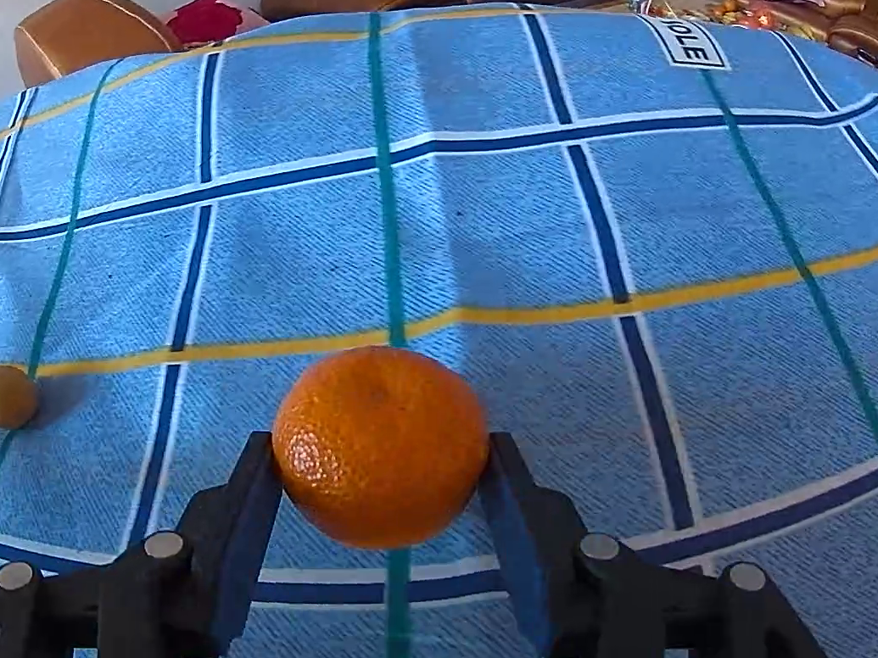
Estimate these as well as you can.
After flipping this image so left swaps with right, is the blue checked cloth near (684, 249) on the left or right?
Left.
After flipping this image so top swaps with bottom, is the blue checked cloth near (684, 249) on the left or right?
Right.
